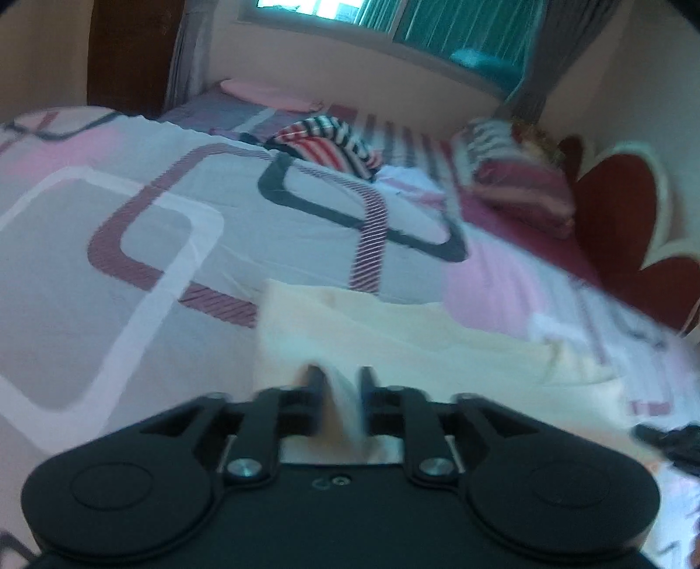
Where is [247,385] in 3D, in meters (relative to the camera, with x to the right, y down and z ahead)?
(-0.059, 0.054, 0.187)

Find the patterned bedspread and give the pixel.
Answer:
[131,245]

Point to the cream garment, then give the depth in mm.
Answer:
(394, 336), 243 mm

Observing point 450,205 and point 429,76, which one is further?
point 429,76

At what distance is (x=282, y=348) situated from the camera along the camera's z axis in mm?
196

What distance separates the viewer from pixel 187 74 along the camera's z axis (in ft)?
4.41

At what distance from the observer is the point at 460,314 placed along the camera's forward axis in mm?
289

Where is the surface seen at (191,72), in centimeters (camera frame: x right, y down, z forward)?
(-85.1, -126.0, 134.9)

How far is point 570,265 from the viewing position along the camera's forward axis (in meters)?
1.04

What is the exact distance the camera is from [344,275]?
11.06 inches

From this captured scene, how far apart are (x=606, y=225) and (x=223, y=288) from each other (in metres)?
1.52

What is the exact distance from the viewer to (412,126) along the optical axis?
161.9 cm

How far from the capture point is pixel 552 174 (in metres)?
1.06

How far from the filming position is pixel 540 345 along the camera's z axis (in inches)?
11.31

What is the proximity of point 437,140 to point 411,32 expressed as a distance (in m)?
0.76

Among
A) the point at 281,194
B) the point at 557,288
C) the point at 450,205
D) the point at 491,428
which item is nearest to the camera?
the point at 491,428

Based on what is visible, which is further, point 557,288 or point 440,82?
point 440,82

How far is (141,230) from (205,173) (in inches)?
4.63

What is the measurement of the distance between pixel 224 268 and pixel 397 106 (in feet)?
5.61
